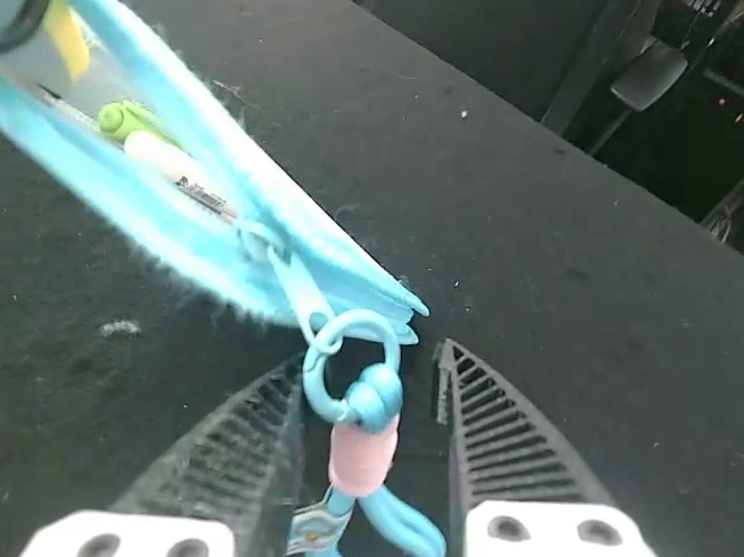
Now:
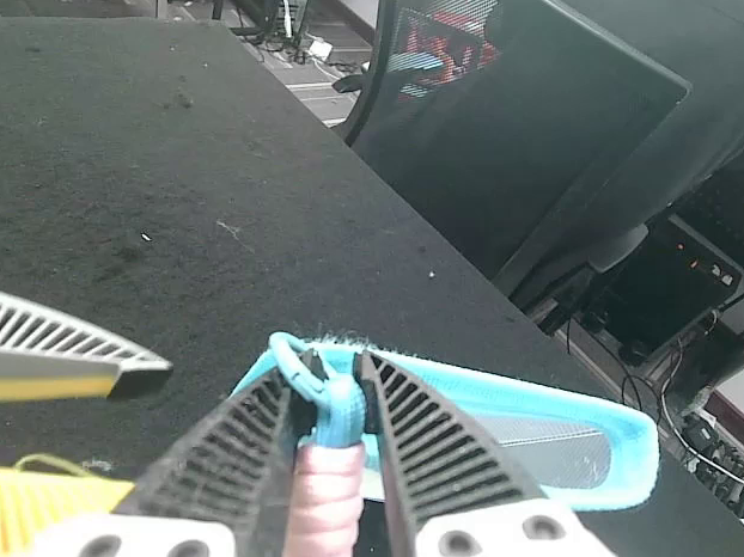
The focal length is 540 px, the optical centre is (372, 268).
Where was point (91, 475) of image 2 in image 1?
[116, 340]
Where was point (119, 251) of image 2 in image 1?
hidden
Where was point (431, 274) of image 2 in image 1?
[463, 114]
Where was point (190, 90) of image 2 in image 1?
out of view
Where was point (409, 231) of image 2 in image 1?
[432, 74]
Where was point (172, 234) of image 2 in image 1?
hidden
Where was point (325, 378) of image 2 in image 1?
moved
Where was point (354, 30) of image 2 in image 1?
out of view
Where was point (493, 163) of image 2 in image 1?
[512, 11]
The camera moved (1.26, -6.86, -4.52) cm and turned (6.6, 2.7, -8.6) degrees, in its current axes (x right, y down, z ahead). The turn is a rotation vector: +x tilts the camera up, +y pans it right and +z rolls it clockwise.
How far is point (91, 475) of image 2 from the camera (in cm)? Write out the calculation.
Match in image 1: (116, 340)
Lens distortion: small
With the camera's turn undone = (116, 340) rotated by (-6.6, -2.7, 8.6) degrees = (66, 364)
Parallax in y = 364 - 475 = -111 px
Pixels from centre = 364 - 268 = 96 px
Depth = (focal length * move down - pixels from centre * move ahead) / parallax = (540 * (-6.86) - 96 * (-4.52)) / (-111) = (-3704.4 - (-433.92)) / (-111) = -3270.48 / (-111) = 29.5 cm
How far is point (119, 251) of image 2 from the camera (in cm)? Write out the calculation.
Match in image 1: hidden, so can't triangulate
Depth by eye: about 40.2 cm
